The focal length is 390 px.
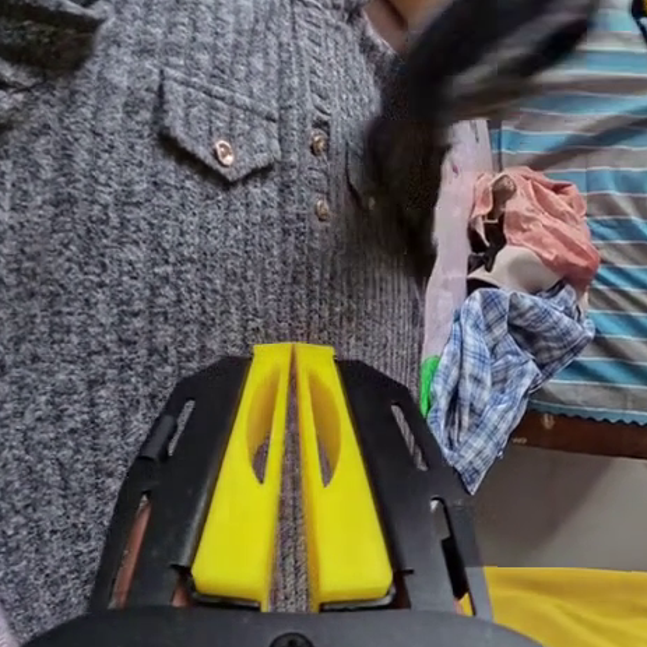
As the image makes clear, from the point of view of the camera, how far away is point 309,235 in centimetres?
28.5

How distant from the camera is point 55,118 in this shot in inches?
5.06

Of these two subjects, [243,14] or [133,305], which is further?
[243,14]

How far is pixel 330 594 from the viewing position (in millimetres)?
58

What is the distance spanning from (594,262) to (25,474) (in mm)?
1023

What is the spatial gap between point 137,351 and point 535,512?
2.076 meters

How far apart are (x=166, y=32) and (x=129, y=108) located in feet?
0.197

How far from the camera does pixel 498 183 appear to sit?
81.5 centimetres

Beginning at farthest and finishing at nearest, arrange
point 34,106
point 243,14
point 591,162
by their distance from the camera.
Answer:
1. point 591,162
2. point 243,14
3. point 34,106

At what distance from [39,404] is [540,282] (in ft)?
2.905

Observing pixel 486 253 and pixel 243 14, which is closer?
pixel 243 14

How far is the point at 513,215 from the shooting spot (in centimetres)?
78.7

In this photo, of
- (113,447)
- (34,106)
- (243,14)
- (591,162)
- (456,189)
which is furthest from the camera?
(591,162)

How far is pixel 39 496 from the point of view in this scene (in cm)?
12.7

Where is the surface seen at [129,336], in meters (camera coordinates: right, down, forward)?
(-0.090, 0.005, 0.169)

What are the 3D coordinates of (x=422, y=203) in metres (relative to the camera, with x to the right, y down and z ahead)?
(0.109, -0.131, 0.417)

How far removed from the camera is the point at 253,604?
5.7 centimetres

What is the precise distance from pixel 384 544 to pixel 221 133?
0.226 meters

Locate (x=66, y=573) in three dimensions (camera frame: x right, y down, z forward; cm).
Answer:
(-11.6, 11.4, 13.2)

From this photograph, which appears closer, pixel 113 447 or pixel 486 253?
pixel 113 447

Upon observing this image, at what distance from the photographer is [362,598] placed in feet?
0.193

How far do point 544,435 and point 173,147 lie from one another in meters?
1.273

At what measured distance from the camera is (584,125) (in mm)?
947
